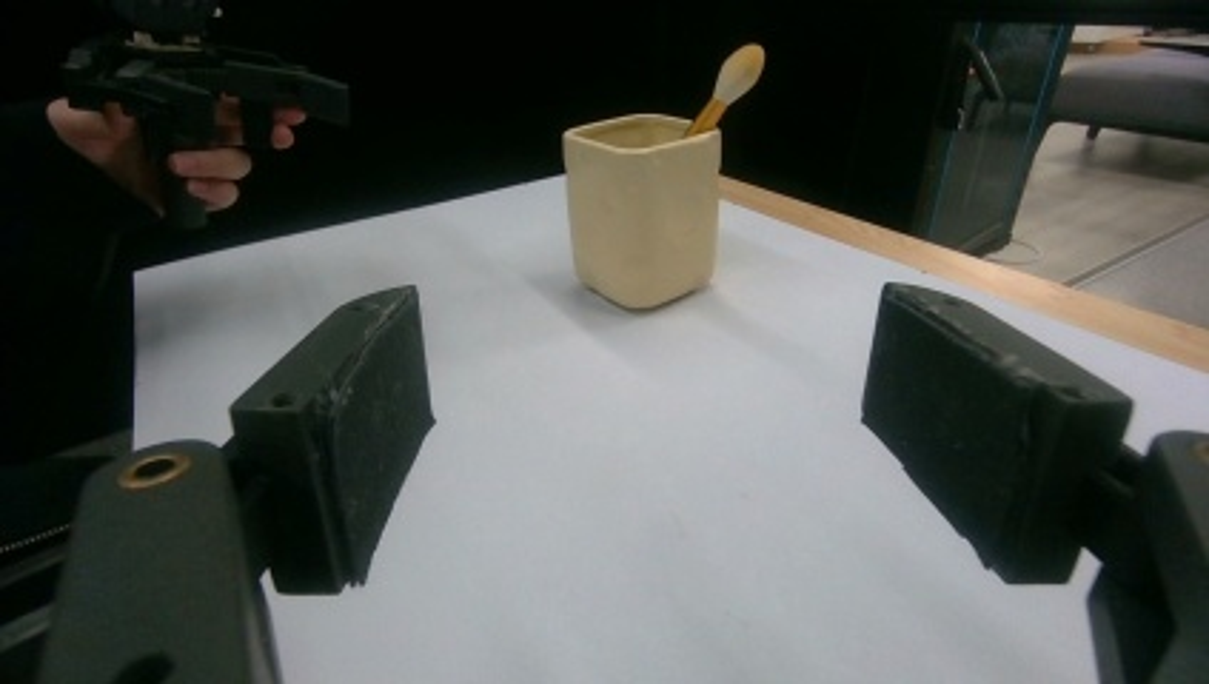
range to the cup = 364 millimeters.
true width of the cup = 98 millimeters.
